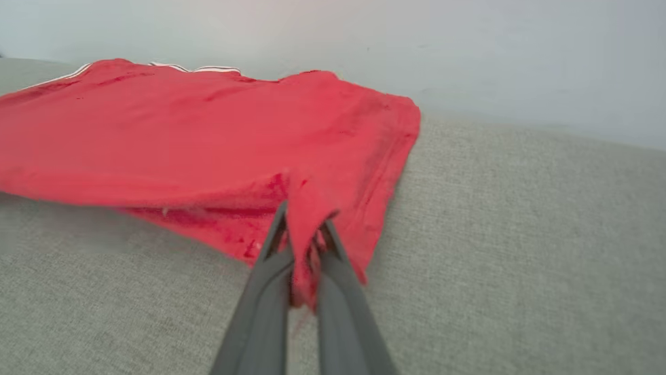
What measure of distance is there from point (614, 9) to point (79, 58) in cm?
86.3

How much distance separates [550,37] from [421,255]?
1.140ft

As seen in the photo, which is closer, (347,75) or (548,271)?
(548,271)

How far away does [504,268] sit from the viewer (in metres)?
0.20

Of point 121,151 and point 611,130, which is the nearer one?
point 121,151

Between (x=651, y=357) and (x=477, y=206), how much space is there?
0.11 m

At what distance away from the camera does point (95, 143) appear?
0.24 m

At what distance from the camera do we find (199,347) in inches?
6.30

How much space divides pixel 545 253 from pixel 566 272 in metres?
0.01

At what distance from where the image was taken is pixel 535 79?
436 mm

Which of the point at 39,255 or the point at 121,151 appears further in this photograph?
the point at 121,151

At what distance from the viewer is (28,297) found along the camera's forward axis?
17.4 centimetres

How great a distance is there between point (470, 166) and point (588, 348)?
129mm

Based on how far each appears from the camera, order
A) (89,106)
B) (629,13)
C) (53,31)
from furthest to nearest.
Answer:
(53,31)
(629,13)
(89,106)

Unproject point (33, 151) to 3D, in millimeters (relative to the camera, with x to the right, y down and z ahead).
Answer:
(-230, -28, 230)

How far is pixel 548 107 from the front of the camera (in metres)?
0.46

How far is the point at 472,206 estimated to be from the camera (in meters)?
0.23

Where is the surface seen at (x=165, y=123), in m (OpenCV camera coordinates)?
(-0.146, -0.056, 0.278)

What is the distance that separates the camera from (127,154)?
0.748 feet

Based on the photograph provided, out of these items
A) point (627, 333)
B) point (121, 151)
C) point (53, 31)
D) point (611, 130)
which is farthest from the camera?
point (53, 31)

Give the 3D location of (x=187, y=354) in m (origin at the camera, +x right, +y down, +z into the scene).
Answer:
(-0.072, 0.083, 0.158)

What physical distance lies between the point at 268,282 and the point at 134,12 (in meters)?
0.62

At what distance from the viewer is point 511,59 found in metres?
0.43
